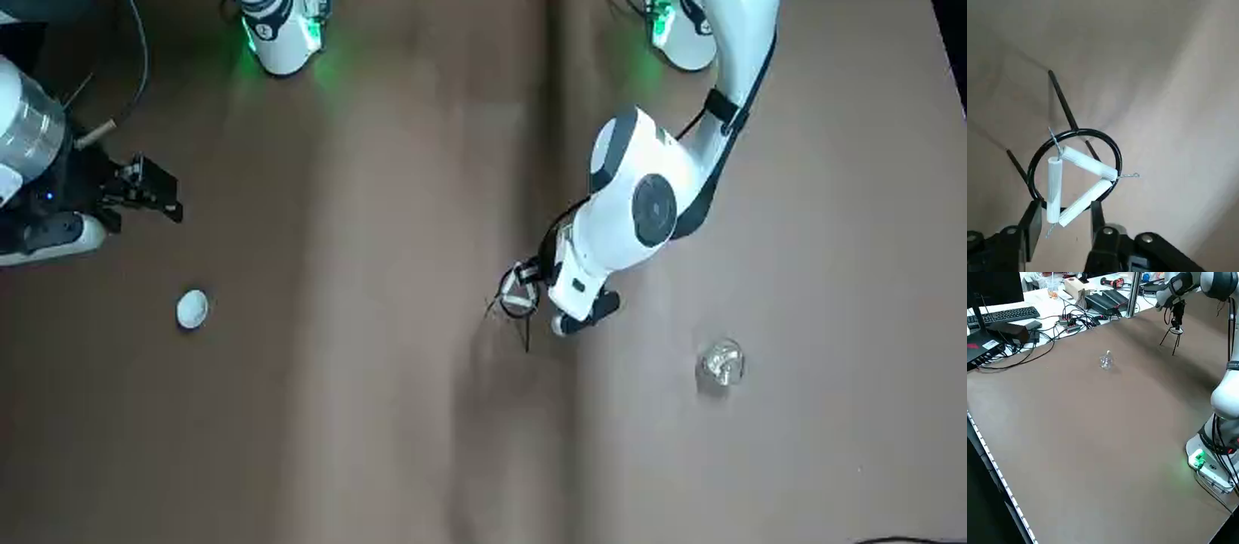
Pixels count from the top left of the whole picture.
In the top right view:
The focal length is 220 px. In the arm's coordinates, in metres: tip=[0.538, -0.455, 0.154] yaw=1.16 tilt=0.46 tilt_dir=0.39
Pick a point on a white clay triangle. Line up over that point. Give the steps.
White clay triangle: pixel (1083, 163)
Where the gripper would land: (1063, 203)
Error right in the image ≈ 0.016 m
Error up in the image ≈ 0.032 m
Image right, in the arm's axes = (cos(yaw), sin(yaw)) = (cos(1.16), sin(1.16)) = (0.399, 0.917)
Image up, in the arm's axes = (-sin(yaw), cos(yaw)) = (-0.917, 0.399)
Move = error right * image right + error up * image up = 0.016 * (0.399, 0.917) + 0.032 * (-0.917, 0.399) = (-0.023, 0.027) m
Goal = tip + move = (0.538, -0.455) + (-0.023, 0.027) = (0.515, -0.428) m
Length of the move = sqrt((-0.023)^2 + 0.027^2) = 0.035 m
Lined up already (within 0.02 m)? 0.035 >= 0.02, so no
